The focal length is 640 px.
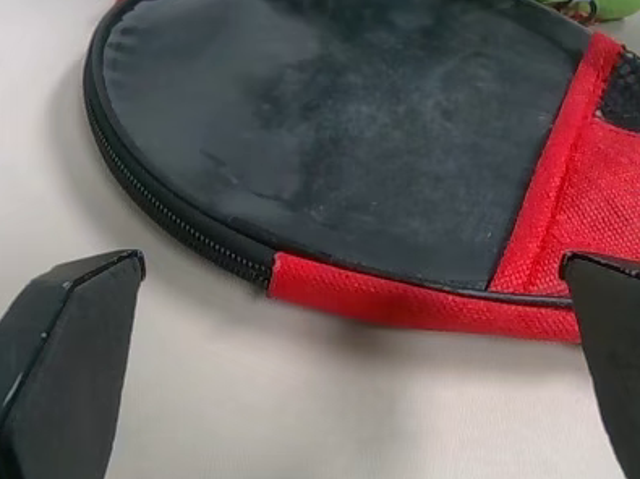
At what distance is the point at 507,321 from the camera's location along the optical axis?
0.529 ft

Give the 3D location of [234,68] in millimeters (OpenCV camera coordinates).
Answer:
(-28, -56, 207)

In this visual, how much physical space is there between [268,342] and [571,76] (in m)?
0.147

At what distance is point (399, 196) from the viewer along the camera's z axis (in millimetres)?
183

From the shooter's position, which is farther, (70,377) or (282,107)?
(282,107)

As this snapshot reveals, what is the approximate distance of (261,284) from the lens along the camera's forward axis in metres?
0.167

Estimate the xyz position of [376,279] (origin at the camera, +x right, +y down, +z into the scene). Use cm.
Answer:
(1.4, 1.0, 15.8)

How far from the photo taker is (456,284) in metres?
0.162

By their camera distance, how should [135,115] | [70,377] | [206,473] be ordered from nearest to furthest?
1. [70,377]
2. [206,473]
3. [135,115]

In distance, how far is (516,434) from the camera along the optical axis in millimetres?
157

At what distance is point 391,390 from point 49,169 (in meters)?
0.120

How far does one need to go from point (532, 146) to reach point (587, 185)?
0.021m

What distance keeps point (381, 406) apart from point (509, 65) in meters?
0.135

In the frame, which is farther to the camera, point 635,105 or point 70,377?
point 635,105

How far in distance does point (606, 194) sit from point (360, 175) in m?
0.075

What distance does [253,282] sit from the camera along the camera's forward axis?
16.7 centimetres

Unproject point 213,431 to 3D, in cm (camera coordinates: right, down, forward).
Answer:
(-2.5, 4.5, 14.9)

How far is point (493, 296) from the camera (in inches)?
6.32

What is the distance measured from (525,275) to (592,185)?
0.047 meters

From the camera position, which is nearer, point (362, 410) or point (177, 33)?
point (362, 410)

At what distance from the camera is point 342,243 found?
0.550 feet

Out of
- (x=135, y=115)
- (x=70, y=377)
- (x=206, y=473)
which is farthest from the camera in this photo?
(x=135, y=115)

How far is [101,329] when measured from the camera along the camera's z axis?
0.274ft
